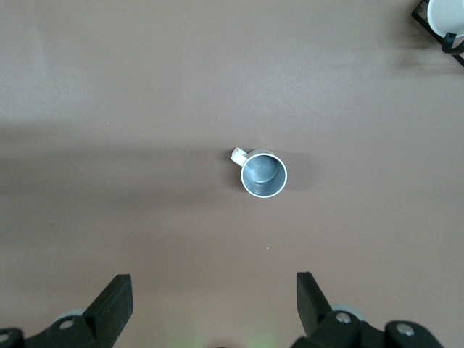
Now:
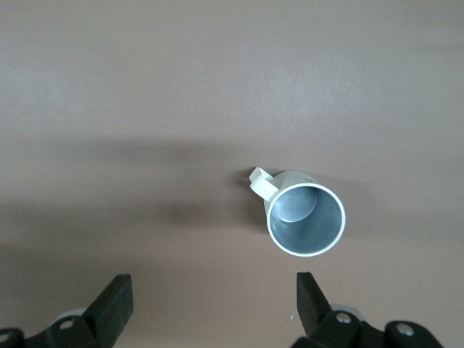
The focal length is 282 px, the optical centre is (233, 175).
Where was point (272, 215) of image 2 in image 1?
[246, 177]
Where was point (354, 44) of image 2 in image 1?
[293, 66]
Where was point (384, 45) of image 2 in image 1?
[312, 65]
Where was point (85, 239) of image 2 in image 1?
[126, 202]
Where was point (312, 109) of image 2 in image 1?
[269, 108]
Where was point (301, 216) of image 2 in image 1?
[268, 178]
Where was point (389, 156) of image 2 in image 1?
[322, 136]
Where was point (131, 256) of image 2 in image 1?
[157, 212]
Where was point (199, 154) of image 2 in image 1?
[199, 141]
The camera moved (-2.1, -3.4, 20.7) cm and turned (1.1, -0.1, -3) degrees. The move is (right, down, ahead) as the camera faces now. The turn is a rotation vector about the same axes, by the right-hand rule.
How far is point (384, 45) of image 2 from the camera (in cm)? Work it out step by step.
Match in image 1: (312, 65)
Lens distortion: small
Corrected for the turn = (312, 65) rotated by (-1.1, 0.1, 3) degrees = (317, 75)
Parallax in x = 317 − 384 = -67 px
Pixels from centre = 317 − 233 = 84 px
Depth = (focal length × move right − pixels from centre × move ahead) / parallax = (282 × (-2.1) − 84 × 20.7) / (-67) = (-592.2 − 1738.8) / (-67) = -2331 / (-67) = 34.8 cm
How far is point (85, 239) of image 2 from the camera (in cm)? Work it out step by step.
Match in image 1: (126, 202)
Lens distortion: small
Corrected for the turn = (126, 202) rotated by (-1.1, 0.1, 3) degrees = (125, 202)
Parallax in x = 125 − 85 = 40 px
Pixels from centre = 125 − 233 = -108 px
Depth = (focal length × move right − pixels from centre × move ahead) / parallax = (282 × (-2.1) − (-108) × 20.7) / 40 = (-592.2 − (-2235.6)) / 40 = 1643.4 / 40 = 41.1 cm
